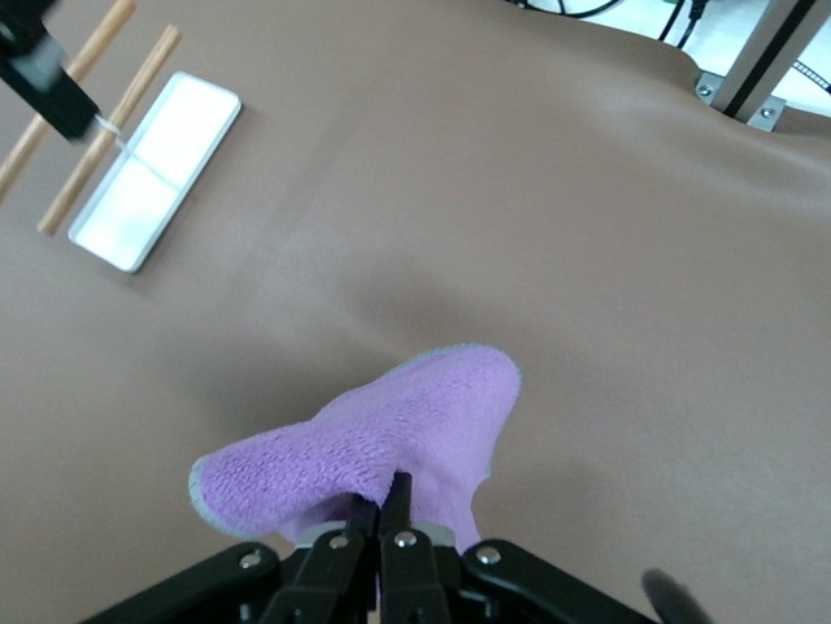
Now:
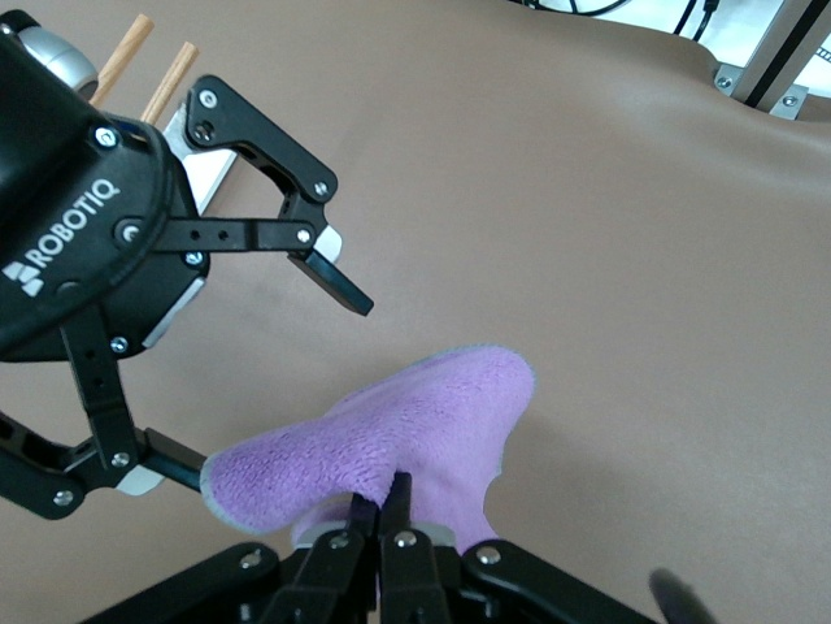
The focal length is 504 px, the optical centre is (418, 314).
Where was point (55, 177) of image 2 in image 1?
moved
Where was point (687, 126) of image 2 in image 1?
[667, 133]
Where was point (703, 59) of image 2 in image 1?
[685, 66]
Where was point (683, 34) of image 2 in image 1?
[668, 40]
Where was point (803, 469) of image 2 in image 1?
[760, 475]
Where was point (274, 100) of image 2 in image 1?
[259, 88]
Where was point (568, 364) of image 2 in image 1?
[539, 365]
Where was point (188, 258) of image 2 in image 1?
moved
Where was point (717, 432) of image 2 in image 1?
[681, 436]
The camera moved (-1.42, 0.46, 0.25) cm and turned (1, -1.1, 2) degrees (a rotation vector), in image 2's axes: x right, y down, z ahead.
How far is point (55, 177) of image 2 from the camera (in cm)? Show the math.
Same point in image 1: it moved, so can't triangulate
Depth by eye ≈ 12.9 cm
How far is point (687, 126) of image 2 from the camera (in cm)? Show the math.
Same point in image 1: (667, 133)
Lens distortion: small
With the camera's turn undone = (667, 133) rotated by (-1, 1.1, -2) degrees = (671, 132)
Disparity in x = 671 - 687 = -16 px
Pixels from centre = 671 - 418 = 253 px
Depth = (focal length · move right - pixels from centre · move ahead) / disparity = (504 · (-1.42) - 253 · 0.25) / (-16) = (-715.68 - 63.25) / (-16) = -778.93 / (-16) = 48.7 cm
